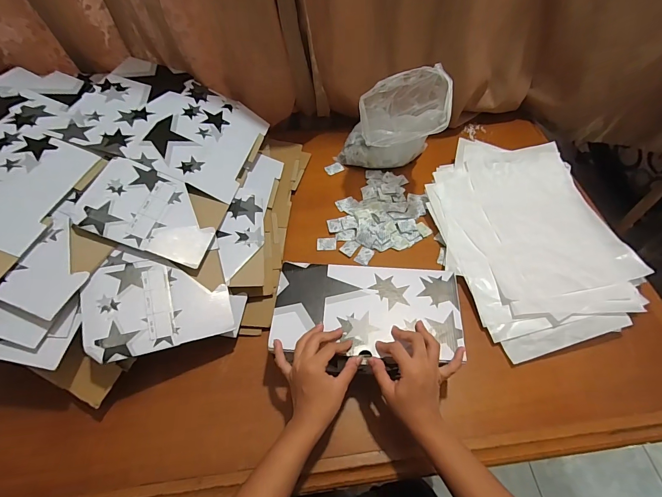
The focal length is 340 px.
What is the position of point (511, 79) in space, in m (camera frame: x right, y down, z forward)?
(0.432, -0.404, 0.822)

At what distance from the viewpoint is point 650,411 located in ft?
1.76

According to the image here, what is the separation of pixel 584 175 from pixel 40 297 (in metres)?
2.23

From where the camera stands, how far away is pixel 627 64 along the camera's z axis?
30.02 inches

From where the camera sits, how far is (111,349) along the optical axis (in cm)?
48.6

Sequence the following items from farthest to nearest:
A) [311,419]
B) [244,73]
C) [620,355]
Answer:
[244,73] → [620,355] → [311,419]

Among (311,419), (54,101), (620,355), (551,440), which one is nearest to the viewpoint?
(311,419)

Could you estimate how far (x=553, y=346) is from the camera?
1.847 feet

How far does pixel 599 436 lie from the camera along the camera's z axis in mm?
521

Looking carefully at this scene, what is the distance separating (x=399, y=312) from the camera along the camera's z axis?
1.696 ft

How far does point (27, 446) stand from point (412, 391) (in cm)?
58.7

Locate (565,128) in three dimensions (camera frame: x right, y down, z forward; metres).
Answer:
(0.646, -0.329, 0.944)

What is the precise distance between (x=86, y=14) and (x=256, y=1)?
0.35m

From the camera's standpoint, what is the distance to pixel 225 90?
31.12 inches

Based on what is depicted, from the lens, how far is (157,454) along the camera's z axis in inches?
20.60

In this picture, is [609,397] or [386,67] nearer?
[609,397]

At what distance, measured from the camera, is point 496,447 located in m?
0.51

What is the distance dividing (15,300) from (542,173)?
971 millimetres

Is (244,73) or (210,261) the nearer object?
(210,261)

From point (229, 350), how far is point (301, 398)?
216mm

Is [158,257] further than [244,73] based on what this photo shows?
No

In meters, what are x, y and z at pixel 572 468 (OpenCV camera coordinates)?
(0.788, 0.716, 1.120)

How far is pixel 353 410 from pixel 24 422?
0.52m
